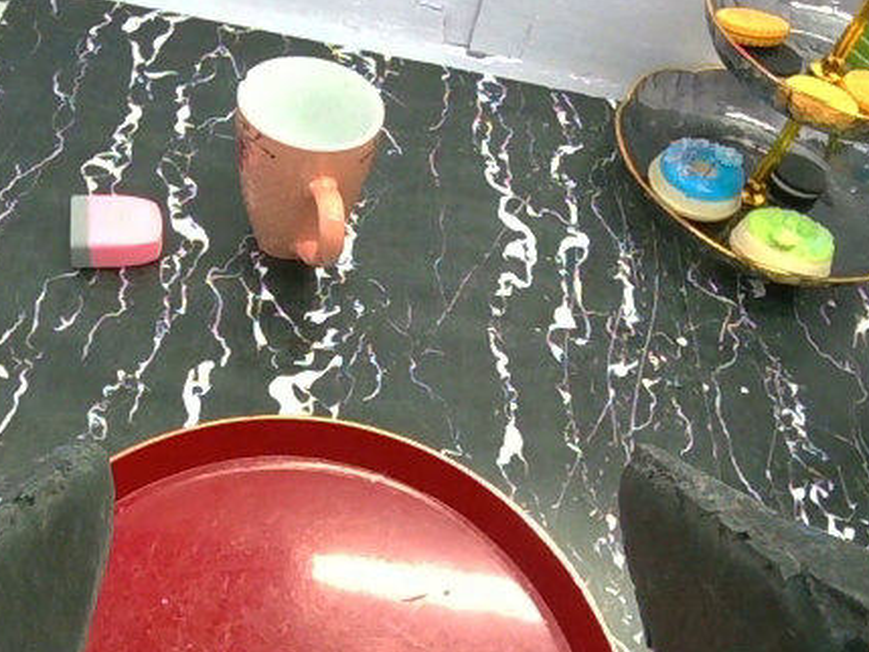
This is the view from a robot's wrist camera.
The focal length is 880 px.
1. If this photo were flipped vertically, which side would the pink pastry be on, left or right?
left
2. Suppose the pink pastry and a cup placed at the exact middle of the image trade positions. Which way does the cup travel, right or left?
left
